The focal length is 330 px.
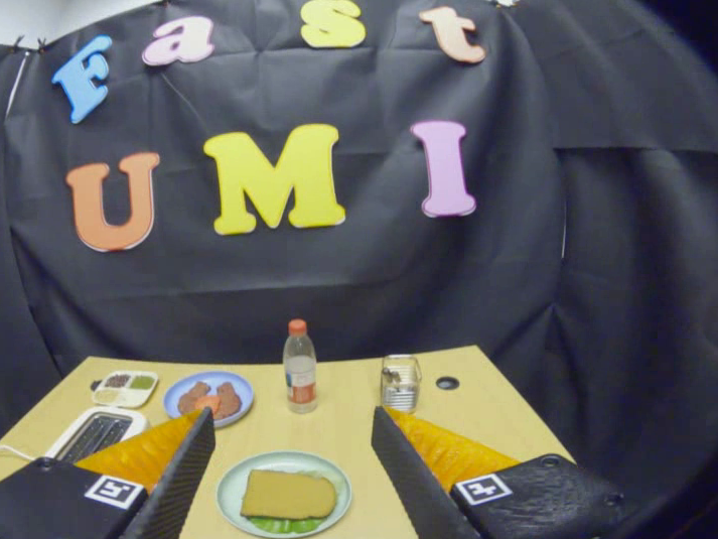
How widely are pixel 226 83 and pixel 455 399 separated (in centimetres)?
106.8

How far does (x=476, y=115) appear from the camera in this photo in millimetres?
813

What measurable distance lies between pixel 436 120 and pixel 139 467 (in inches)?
38.46

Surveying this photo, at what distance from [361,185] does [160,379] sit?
77.8cm

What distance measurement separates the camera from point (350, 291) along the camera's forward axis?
2.988 ft

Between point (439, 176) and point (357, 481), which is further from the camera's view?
point (439, 176)

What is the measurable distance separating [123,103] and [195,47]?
0.287m

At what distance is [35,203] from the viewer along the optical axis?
1.977 feet

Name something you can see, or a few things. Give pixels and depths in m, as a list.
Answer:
- toaster (98, 433): 0.282 m
- bottle (299, 367): 0.562 m
- bread slice (289, 495): 0.354 m
- jar (401, 383): 0.606 m
- plate (232, 507): 0.323 m

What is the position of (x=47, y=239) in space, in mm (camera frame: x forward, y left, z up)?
(642, 935, 114)

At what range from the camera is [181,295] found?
0.819 metres

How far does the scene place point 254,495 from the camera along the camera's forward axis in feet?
1.126

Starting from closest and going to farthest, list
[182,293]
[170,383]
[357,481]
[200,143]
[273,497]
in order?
1. [273,497]
2. [357,481]
3. [170,383]
4. [200,143]
5. [182,293]

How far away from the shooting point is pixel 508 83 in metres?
0.796

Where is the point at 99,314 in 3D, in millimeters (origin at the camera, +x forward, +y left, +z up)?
(747, 781, -162)

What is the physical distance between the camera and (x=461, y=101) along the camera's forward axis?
79.9 cm

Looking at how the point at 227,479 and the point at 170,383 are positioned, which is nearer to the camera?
the point at 227,479

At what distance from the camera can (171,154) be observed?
71.7 centimetres
